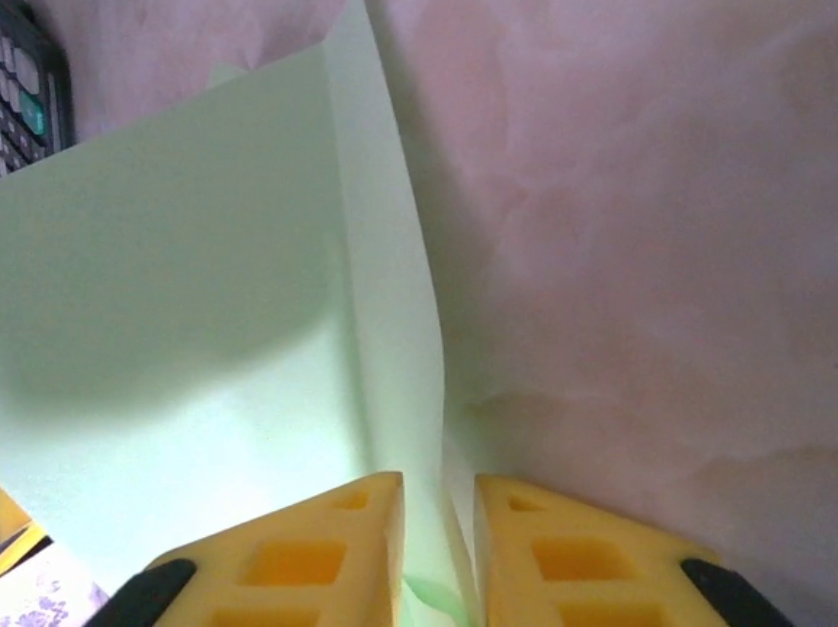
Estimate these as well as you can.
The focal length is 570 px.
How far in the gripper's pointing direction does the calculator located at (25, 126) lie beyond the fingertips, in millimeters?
237mm
